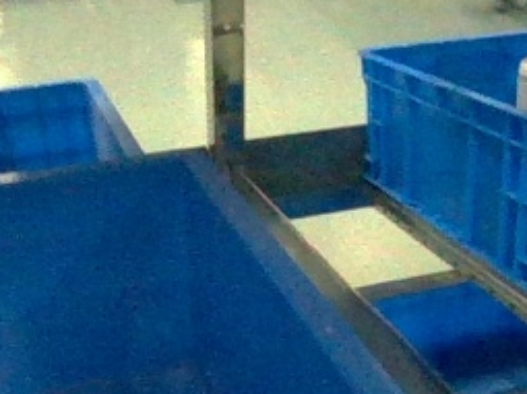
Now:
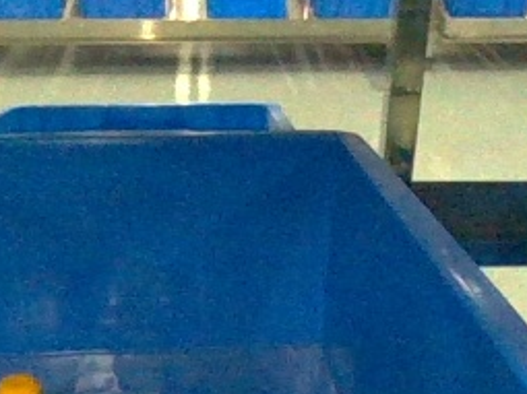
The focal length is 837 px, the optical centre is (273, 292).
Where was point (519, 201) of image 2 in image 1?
[348, 146]
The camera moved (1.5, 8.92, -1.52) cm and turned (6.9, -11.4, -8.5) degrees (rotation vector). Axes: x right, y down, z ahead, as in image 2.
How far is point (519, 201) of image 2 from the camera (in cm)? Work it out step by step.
In image 1: (348, 146)
Lens distortion: small
Corrected for the turn = (348, 146) rotated by (-6.9, 11.4, 8.5) degrees = (533, 270)
Shift in y = 270 - 201 = 69 px
Pixels from centre = 270 - 292 = -22 px
Depth = (focal length * move down - pixels from centre * move ahead) / shift = (837 * 8.92 - (-22) * (-1.52)) / 69 = (7466.04 - 33.44) / 69 = 7432.6 / 69 = 107.7 cm
